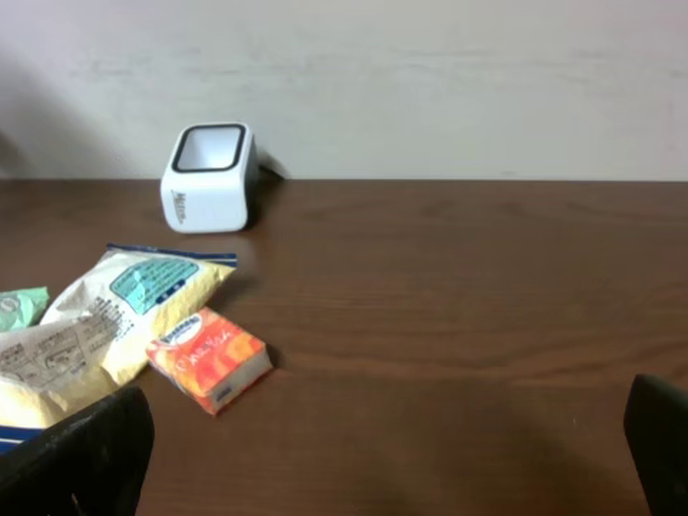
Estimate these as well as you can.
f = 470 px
Operator: From where this photo was taken, how far away is the scanner at x=207, y=175?
Robot: 19.6 in
Operator: From where this photo was taken, how far away is the orange box at x=209, y=357?
Robot: 12.2 in
Operator: From where this photo was taken, how far away is the spot at x=490, y=49?
Robot: 20.0 in
Operator: From where this photo was taken, how far away is the spot at x=546, y=476?
Robot: 9.8 in
Operator: From where this photo was taken, how far away is the spot at x=46, y=93?
Robot: 24.4 in
